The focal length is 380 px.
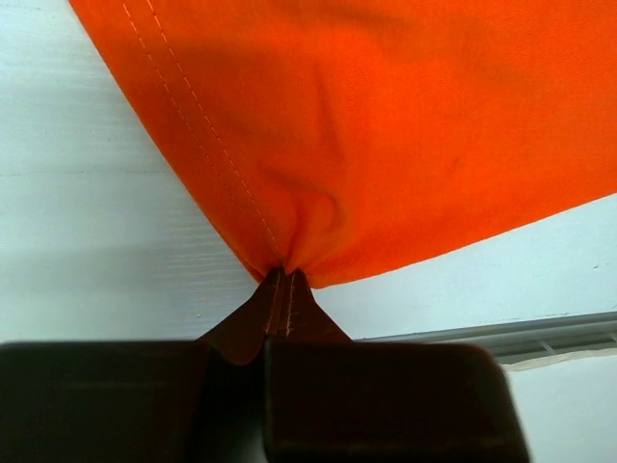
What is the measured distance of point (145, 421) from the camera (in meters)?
0.03

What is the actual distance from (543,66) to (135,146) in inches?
5.24

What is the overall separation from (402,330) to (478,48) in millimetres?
129

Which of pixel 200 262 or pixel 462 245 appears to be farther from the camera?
pixel 462 245

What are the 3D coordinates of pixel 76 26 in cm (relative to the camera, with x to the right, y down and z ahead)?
(-5.6, -5.2, 9.4)

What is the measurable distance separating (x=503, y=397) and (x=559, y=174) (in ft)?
0.50

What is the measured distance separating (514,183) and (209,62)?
0.12 metres

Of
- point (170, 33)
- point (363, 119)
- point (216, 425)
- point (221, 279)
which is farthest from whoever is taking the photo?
point (221, 279)

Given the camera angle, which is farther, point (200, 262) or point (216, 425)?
point (200, 262)

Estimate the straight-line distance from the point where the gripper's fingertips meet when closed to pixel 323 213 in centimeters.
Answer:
3.0

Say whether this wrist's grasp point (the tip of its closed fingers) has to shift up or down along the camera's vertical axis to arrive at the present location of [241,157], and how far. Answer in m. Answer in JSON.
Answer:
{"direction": "up", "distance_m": 0.042}

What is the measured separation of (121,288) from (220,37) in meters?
0.10

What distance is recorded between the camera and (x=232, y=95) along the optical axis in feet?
0.36

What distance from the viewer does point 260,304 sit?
0.344ft

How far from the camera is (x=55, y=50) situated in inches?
3.77

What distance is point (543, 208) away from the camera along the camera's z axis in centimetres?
16.1

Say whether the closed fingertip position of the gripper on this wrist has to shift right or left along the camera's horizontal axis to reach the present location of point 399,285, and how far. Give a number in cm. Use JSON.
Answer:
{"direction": "right", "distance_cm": 5.0}

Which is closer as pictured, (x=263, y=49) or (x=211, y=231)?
(x=263, y=49)

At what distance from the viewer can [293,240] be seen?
14.1cm

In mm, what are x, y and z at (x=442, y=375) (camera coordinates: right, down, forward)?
(12, 12, 32)

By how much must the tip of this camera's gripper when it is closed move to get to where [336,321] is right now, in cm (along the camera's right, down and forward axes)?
(2.2, 2.3, 2.7)

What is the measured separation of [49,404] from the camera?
31 mm

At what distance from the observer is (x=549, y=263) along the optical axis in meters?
0.18

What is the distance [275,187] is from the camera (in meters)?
0.13

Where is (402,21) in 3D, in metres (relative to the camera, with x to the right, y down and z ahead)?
(0.029, -0.061, 0.108)

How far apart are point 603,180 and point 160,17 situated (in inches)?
6.96

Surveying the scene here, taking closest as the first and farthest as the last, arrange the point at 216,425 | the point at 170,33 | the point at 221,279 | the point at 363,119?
the point at 216,425 → the point at 170,33 → the point at 363,119 → the point at 221,279
